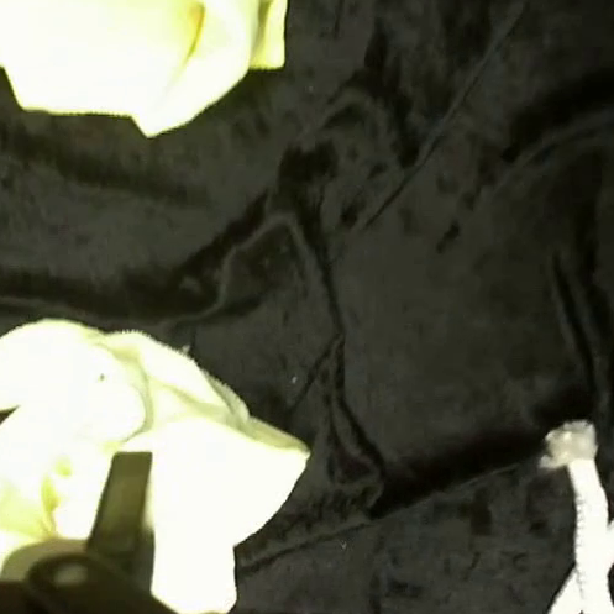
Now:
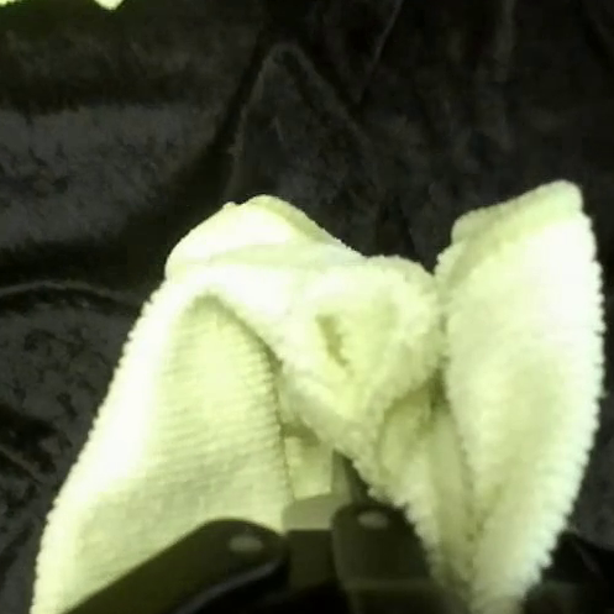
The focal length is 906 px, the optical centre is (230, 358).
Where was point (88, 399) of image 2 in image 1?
hidden
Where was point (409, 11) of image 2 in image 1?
[398, 201]
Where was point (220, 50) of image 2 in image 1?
[235, 180]
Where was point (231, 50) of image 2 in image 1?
[244, 183]
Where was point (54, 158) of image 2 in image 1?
[81, 218]
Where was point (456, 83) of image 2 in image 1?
[417, 270]
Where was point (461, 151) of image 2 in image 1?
[404, 324]
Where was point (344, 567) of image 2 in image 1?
on the gripper
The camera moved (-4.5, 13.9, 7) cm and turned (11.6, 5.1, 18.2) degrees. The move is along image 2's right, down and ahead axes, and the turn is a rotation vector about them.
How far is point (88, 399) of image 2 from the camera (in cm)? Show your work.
Same point in image 1: hidden, so can't triangulate
Estimated depth ≈ 39.9 cm
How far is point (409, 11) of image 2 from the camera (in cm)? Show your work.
Same point in image 1: (398, 201)
Lens distortion: small
Corrected for the turn = (398, 201) rotated by (-11.6, -5.1, -18.2) degrees = (287, 353)
Disparity in y = 353 − 11 = 342 px
Pixels from centre = 353 − 358 = -5 px
Depth = (focal length × move down − pixels from centre × move ahead) ÷ disparity = (906 × 13.9 − (-5) × 7) ÷ 342 = (12593.4 − (-35)) ÷ 342 = 12628.4 ÷ 342 = 36.9 cm
